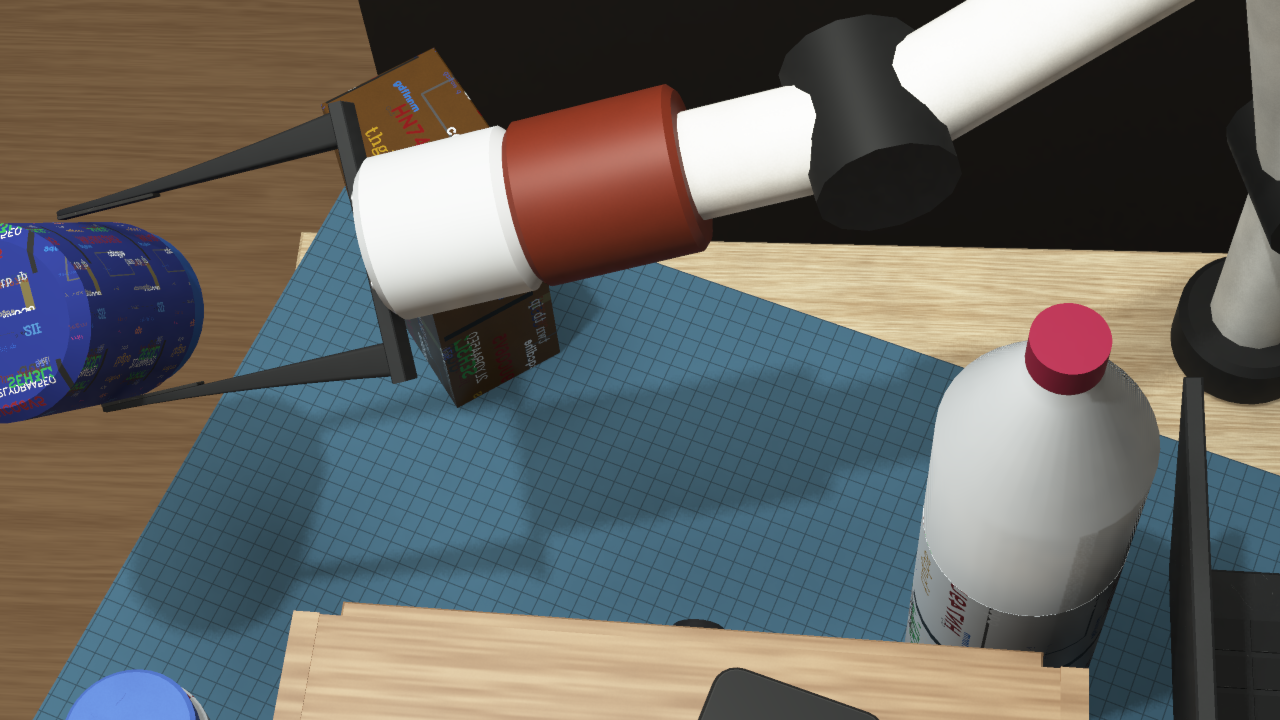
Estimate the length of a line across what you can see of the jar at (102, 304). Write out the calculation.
Physical size ~ 7.6 cm
Endpoints: (102, 222), (102, 403)
Size in pixels = 403 - 222 = 181 px
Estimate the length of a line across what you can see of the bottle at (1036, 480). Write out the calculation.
Physical size ~ 8.4 cm
Endpoints: (930, 462), (1145, 500)
Size in pixels = sqrt((1145 - 930)**2 + (500 - 462)**2) = 218 px
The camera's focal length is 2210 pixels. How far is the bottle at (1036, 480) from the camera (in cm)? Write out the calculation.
Distance = focal length * physical size / size in pixels = 2210 * 8.4 / 218 = 85.2 cm
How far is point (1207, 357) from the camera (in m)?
1.111
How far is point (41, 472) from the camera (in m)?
2.054
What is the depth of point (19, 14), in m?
2.321
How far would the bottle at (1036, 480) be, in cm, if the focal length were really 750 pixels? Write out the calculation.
Distance = focal length * physical size / size in pixels = 750 * 8.4 / 218 = 28.9 cm
